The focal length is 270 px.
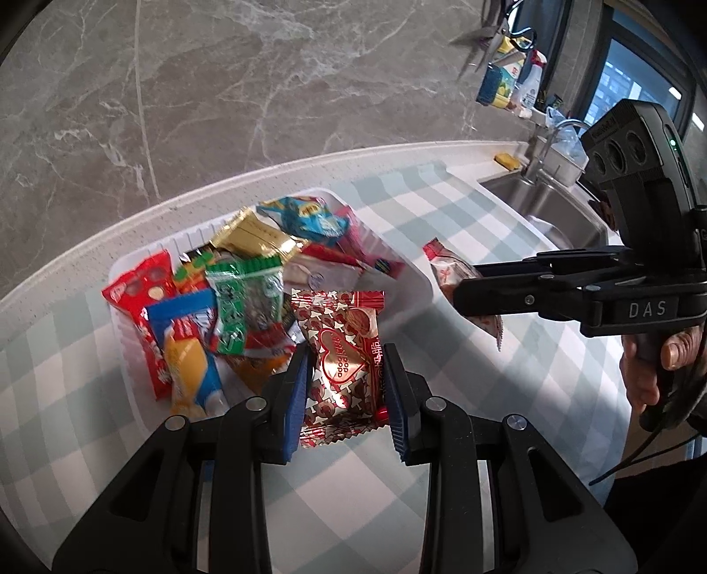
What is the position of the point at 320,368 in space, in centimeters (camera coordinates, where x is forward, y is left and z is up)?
(11.3, 1.0, -3.5)

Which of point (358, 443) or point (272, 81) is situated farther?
point (272, 81)

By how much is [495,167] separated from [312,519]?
105.6cm

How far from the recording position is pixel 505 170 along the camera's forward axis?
0.821 metres

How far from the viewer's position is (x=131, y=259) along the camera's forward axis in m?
0.247

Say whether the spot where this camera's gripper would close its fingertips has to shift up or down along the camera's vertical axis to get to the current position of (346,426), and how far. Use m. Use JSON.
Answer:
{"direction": "down", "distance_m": 0.025}

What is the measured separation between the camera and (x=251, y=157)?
31.2 cm

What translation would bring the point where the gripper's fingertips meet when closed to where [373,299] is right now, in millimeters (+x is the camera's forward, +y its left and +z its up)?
(2, -15, 29)

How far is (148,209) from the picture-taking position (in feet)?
0.837

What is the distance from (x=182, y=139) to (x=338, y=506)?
1.275ft

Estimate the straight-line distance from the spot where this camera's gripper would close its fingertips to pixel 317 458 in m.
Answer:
0.128

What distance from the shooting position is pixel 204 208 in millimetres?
298

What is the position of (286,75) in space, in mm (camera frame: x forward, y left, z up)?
(249, 69, 254)

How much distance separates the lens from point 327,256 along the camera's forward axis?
0.904 ft

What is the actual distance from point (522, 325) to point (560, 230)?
1.185m

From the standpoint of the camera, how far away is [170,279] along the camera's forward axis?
0.741 ft

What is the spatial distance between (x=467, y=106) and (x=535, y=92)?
81.0cm

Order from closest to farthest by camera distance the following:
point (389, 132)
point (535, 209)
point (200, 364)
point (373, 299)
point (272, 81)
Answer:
point (373, 299)
point (200, 364)
point (272, 81)
point (389, 132)
point (535, 209)

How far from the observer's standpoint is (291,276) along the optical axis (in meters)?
0.273

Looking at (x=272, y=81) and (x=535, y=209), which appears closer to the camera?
(x=272, y=81)

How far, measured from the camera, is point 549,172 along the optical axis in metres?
0.870

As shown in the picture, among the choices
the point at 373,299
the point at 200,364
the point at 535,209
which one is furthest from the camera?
the point at 535,209

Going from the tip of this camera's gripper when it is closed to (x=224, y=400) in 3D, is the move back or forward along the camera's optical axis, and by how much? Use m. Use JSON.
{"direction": "forward", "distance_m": 0.035}

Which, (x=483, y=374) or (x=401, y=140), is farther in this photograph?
(x=401, y=140)

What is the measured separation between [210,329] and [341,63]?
359mm

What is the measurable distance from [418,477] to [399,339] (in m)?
0.146

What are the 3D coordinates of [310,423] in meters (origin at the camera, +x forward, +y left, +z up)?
(0.105, 0.014, -0.058)
